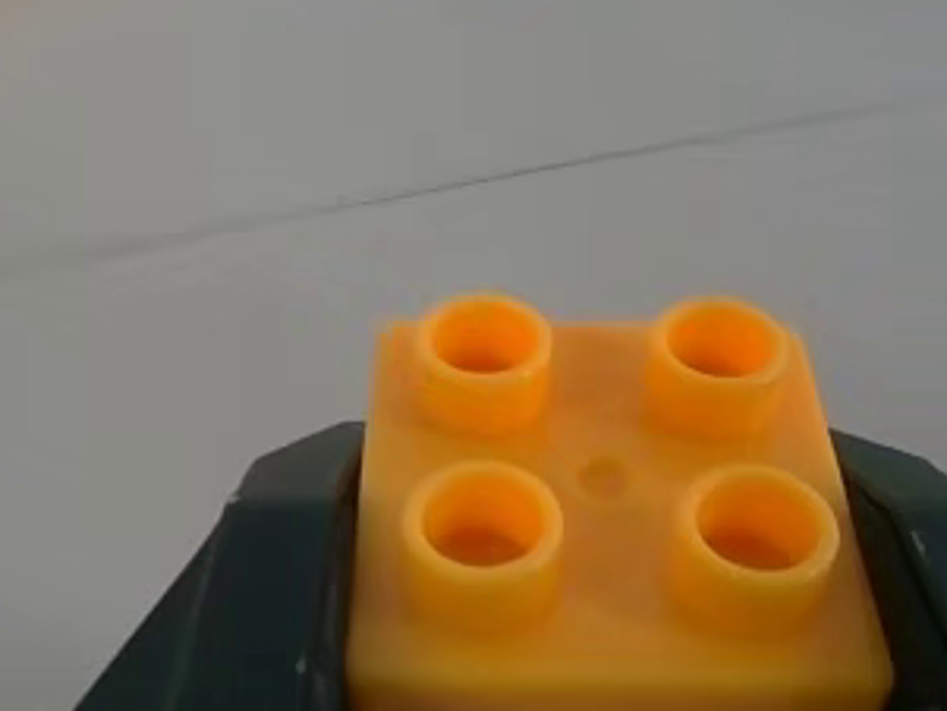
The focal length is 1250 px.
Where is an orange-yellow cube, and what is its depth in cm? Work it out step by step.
Pixel: (615, 608)
Endpoints: (357, 625), (879, 630)
Span in pixels = sqrt((879 - 357)^2 + (630 - 625)^2) = 522 px
True span ≈ 3.1 cm
Distance from the camera = focal length * true span / span in pixels = 1250 * 3.1 / 522 = 7.4 cm
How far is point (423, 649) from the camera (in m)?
0.071
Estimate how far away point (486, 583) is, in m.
0.069
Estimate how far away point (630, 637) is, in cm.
7.2
